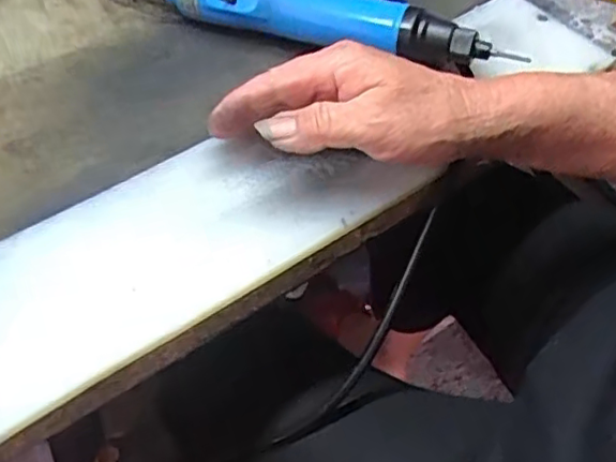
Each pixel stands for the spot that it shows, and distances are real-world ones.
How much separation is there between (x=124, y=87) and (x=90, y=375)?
0.616ft

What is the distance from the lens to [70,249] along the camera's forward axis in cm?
34.2

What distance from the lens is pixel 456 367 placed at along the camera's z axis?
977mm

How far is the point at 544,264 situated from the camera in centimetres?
50.6

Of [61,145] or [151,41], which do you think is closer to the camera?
[61,145]

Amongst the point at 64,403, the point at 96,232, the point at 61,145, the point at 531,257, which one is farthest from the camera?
the point at 531,257

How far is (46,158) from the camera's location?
0.393 meters

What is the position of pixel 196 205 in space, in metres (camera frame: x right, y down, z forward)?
(-0.056, -0.013, 0.356)

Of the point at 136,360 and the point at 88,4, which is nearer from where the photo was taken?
the point at 136,360

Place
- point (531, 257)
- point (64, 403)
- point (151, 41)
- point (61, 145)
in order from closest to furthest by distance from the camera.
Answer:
point (64, 403) < point (61, 145) < point (151, 41) < point (531, 257)

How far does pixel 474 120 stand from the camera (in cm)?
31.6

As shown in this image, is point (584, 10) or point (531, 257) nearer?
point (584, 10)

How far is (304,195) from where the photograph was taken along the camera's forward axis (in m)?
0.357

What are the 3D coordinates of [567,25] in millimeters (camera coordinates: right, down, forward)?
(172, -136, 450)

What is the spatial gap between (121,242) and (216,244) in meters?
0.045

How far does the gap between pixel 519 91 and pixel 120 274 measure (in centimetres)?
20.6

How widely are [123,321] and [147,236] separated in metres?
0.046

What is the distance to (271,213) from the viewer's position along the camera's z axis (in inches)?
13.87

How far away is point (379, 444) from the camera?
1.280 ft

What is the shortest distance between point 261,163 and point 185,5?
5.47 inches

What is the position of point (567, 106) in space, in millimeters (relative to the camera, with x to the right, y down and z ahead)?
(124, -60, 325)

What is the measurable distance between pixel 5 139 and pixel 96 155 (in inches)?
2.06

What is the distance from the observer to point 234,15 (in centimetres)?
43.0
